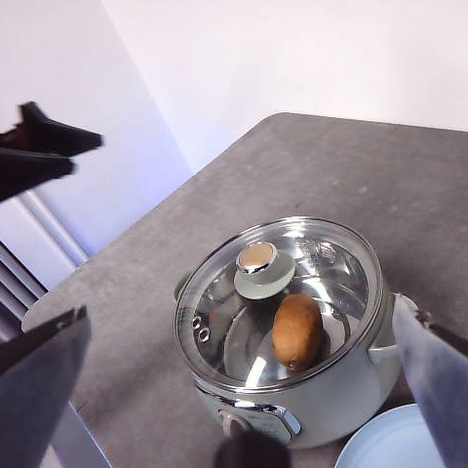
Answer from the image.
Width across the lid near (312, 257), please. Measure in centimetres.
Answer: Close to 23.3cm.
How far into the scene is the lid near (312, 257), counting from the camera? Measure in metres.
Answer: I'd estimate 0.559m.
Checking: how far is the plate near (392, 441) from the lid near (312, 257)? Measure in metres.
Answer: approx 0.220m
